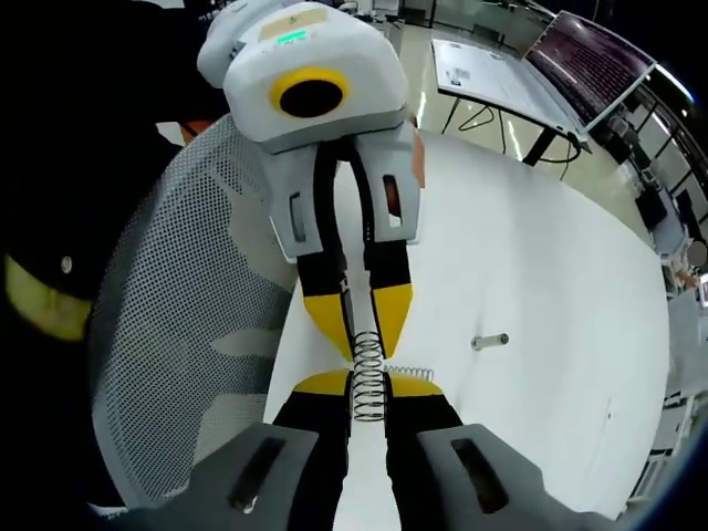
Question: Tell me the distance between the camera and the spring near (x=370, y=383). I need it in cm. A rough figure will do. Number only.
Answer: 12

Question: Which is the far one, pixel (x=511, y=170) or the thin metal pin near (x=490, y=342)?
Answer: pixel (x=511, y=170)

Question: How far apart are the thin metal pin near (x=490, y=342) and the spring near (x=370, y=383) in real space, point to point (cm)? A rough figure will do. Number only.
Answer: 15

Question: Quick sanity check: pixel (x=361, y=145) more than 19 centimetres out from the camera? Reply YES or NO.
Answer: NO

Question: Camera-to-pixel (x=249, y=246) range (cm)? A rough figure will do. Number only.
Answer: 23

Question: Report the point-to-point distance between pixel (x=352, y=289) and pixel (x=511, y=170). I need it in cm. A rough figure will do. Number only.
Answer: 37

